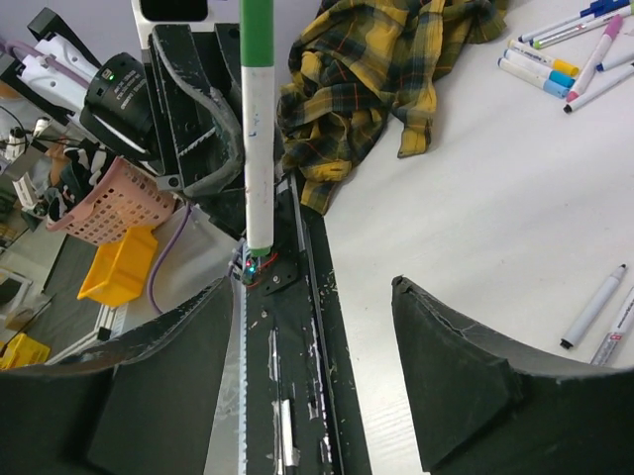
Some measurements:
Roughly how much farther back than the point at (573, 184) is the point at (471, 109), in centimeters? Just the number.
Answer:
13.9
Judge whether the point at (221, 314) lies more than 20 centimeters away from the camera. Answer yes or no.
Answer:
no
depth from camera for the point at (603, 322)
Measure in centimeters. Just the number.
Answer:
30.9
